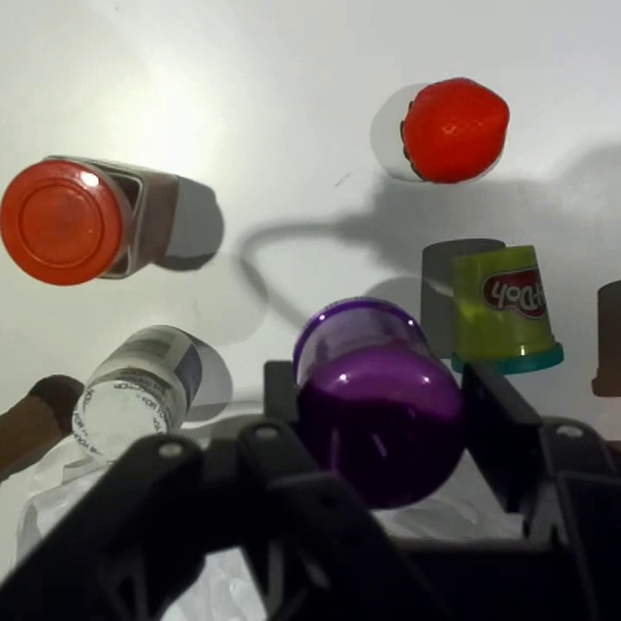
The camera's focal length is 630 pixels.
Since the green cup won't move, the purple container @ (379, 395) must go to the right in the image to meet it.
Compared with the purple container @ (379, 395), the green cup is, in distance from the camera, farther.
